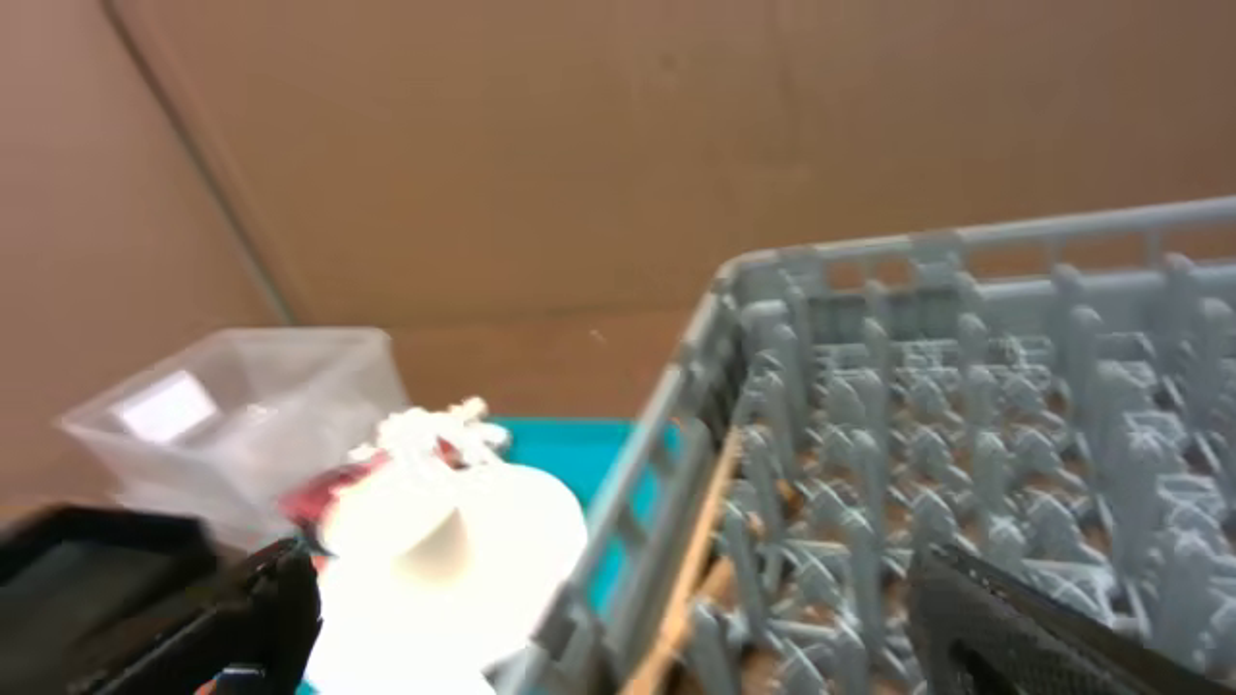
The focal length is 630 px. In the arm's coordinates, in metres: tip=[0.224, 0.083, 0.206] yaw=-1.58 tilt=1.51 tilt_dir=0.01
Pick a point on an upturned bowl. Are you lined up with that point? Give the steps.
Upturned bowl: at (454, 560)
Where the gripper would land, going straight down: below the image
Error right in the image ≈ -0.142 m
Error up in the image ≈ 0.190 m
Image right, in the arm's axes = (cos(yaw), sin(yaw)) = (cos(-1.58), sin(-1.58)) = (-0.009, -1.000)
Image up, in the arm's axes = (-sin(yaw), cos(yaw)) = (1.000, -0.009)
Move = error right × image right + error up × image up = -0.142 × (-0.009, -1.000) + 0.190 × (1.000, -0.009) = (0.191, 0.140) m
Goal = tip + move = (0.224, 0.083) + (0.191, 0.140) = (0.415, 0.223) m
Distance to move = √(0.191² + 0.140²) = 0.237 m
Lined up (within 0.02 m)? 0.237 ≥ 0.02, so no
